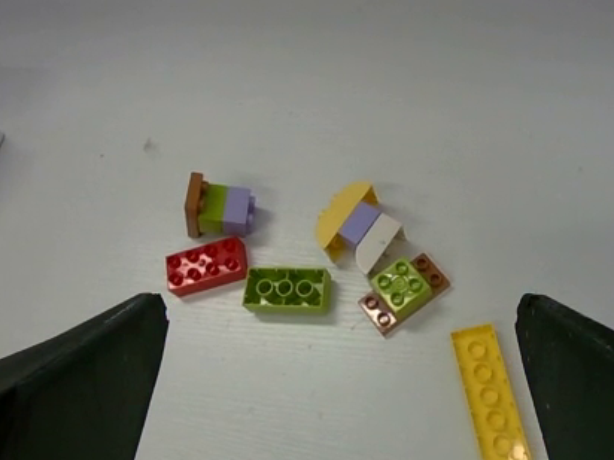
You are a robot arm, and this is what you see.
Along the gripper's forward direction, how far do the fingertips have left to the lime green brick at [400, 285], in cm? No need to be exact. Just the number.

16

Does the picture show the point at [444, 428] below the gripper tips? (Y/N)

Y

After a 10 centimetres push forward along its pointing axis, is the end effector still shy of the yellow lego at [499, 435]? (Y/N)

N

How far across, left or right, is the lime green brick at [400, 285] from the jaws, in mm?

right: 43

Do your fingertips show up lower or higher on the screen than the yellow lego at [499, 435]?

higher

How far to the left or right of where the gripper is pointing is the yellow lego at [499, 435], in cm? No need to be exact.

right: 11

